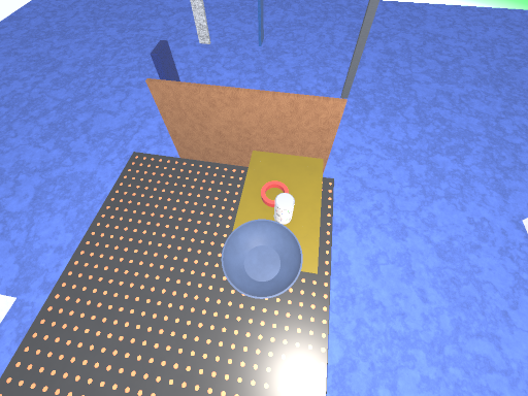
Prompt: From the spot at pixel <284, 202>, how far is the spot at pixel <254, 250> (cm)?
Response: 20

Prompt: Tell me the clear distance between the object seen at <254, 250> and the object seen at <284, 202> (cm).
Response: 3

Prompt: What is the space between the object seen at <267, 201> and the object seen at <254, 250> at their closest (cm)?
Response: 11

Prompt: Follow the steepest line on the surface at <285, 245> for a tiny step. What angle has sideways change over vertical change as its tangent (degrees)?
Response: 45

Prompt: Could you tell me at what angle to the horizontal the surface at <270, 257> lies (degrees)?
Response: 0

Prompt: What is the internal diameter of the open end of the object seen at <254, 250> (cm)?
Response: 24

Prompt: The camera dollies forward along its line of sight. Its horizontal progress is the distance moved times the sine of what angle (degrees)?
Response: 31

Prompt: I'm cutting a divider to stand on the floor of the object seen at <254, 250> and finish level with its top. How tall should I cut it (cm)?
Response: 8

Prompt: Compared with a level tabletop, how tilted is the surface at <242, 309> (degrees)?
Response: 0

